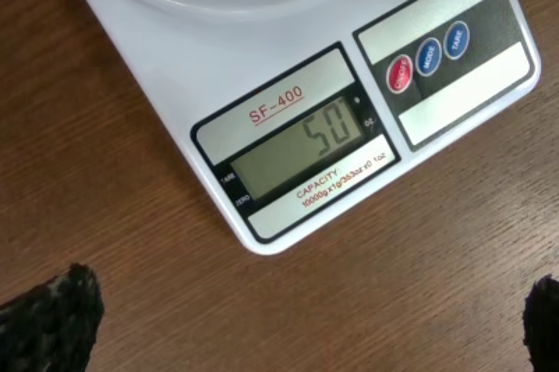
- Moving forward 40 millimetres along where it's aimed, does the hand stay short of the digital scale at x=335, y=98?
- yes
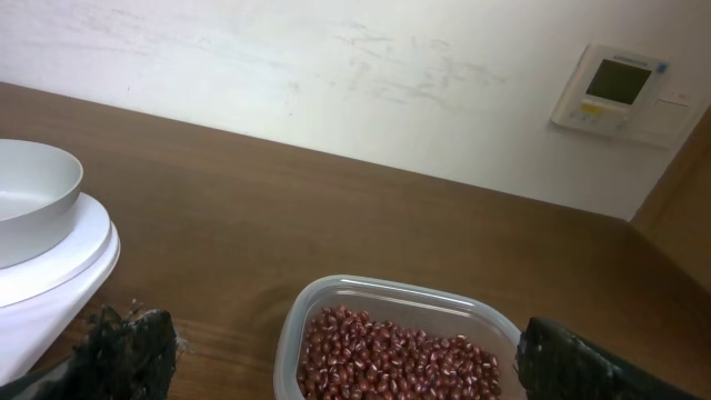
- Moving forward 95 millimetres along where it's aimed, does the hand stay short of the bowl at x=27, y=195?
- yes
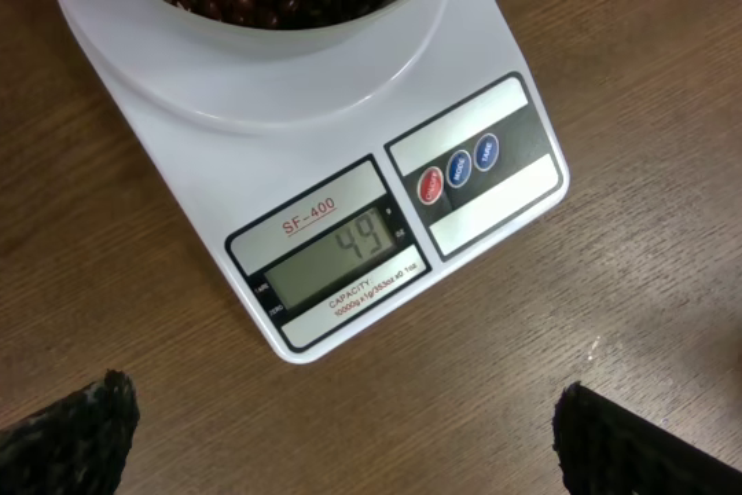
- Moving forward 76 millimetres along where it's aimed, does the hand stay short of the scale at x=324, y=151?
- yes
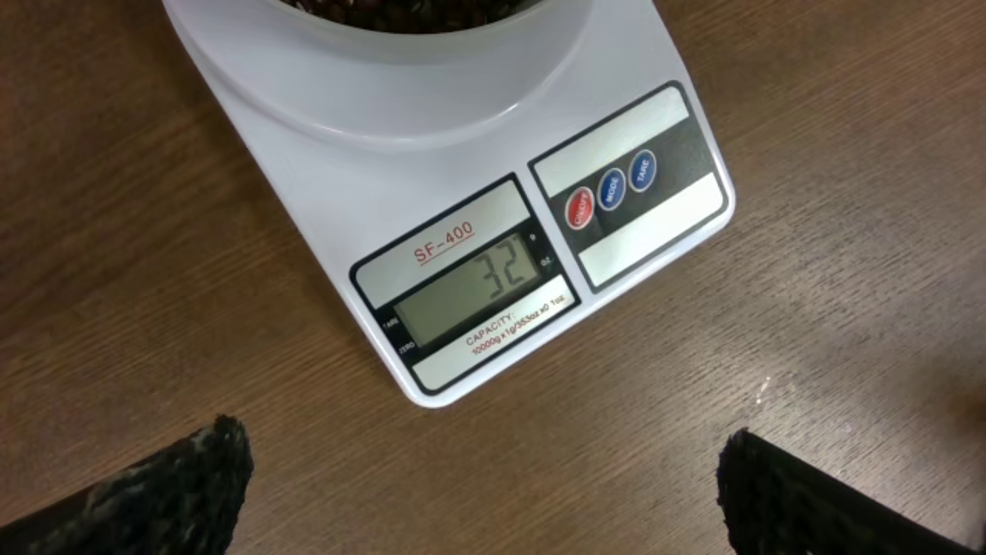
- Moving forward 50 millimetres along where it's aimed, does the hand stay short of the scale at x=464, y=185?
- yes
